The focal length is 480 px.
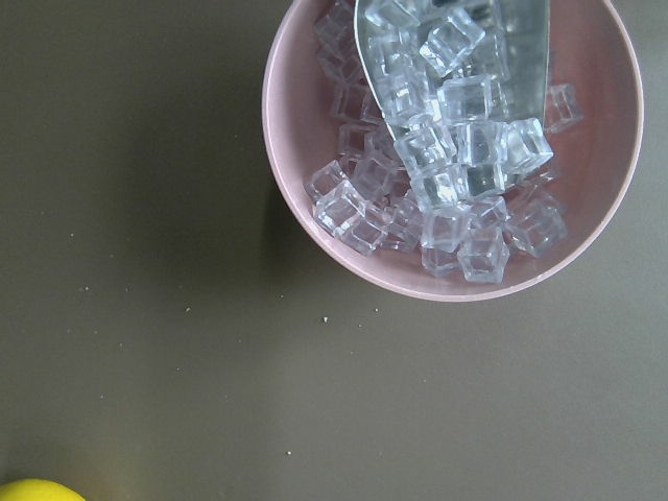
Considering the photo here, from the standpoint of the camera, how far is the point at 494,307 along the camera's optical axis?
34.9 centimetres

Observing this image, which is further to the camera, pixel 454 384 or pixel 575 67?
pixel 454 384

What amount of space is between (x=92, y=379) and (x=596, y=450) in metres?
0.369

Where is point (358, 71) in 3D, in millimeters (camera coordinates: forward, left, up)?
(298, -14, 110)

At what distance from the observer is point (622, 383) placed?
35.2cm

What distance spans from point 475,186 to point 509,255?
44 millimetres

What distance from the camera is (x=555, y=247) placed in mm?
265

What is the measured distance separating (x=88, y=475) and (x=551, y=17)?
1.423 feet

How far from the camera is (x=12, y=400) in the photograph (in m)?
0.345

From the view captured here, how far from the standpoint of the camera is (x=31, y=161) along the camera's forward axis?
1.124 feet

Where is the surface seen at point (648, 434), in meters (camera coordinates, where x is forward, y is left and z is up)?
(0.352, -0.230, -0.136)

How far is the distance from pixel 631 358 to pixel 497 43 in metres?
0.249

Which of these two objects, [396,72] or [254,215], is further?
[254,215]

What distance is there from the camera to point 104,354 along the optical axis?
34.5 centimetres

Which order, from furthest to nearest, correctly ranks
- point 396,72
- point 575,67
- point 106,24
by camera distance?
1. point 106,24
2. point 575,67
3. point 396,72

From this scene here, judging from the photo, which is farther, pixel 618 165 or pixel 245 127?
pixel 245 127

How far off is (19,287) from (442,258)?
0.295m

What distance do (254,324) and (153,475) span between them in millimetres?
131

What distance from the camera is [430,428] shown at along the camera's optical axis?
1.148 ft

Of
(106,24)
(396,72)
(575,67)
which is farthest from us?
(106,24)

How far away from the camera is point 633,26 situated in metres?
0.347

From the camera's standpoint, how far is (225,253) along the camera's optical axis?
34.6 centimetres

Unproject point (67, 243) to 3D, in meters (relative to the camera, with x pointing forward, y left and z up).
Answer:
(0.344, 0.191, 0.004)
